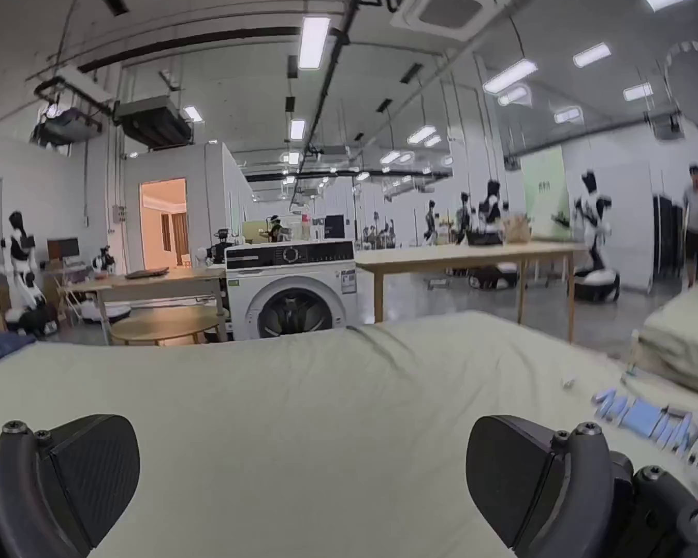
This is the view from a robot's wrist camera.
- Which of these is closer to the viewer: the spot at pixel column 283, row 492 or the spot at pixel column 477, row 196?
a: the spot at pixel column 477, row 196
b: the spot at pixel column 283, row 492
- b
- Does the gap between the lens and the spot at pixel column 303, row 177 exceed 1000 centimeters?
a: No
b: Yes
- a
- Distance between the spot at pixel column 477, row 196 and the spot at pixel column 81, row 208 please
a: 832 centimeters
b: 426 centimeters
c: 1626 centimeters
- a
